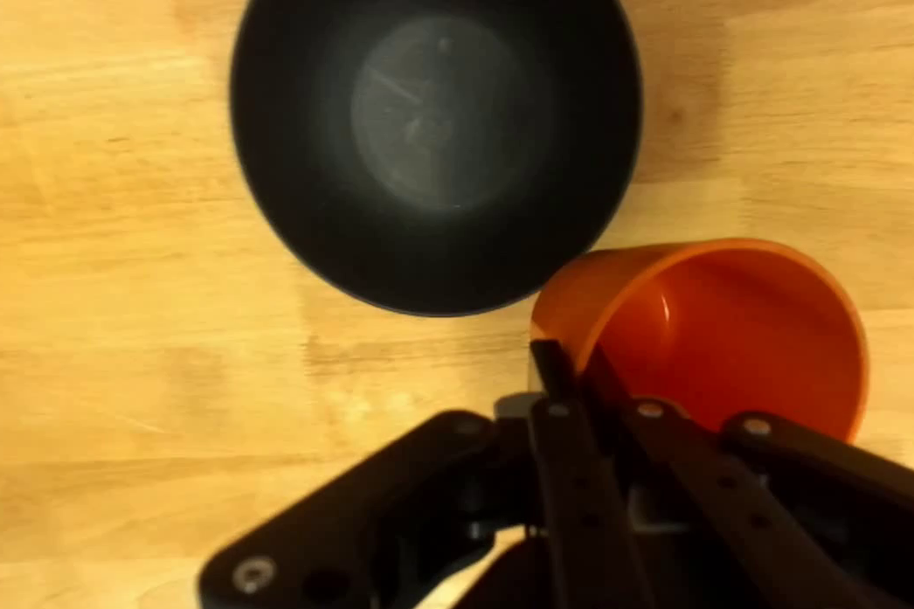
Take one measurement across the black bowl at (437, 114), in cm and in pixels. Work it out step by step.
Physical size ≈ 16.8 cm
Edges: (240, 157), (635, 157)
Size in the image = 635 - 240 = 395 px
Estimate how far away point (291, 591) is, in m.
0.082
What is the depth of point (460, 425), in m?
0.119
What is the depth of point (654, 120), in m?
0.325
